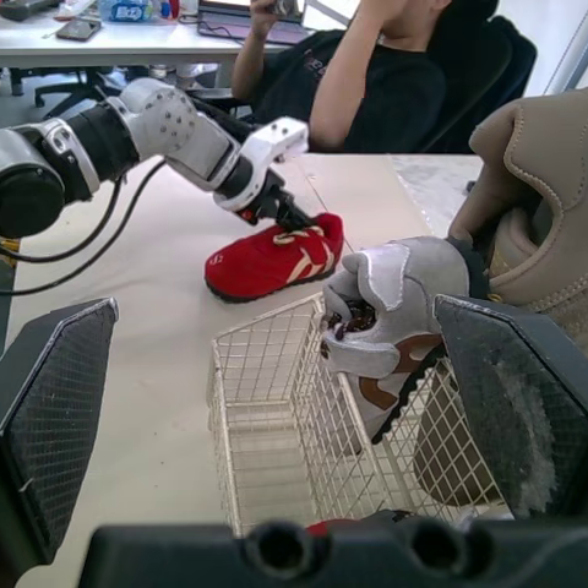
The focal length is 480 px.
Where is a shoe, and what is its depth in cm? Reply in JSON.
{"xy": [275, 260], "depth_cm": 49.2}
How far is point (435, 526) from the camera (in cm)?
4.7
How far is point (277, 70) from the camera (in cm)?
111.7
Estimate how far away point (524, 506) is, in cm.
7.1
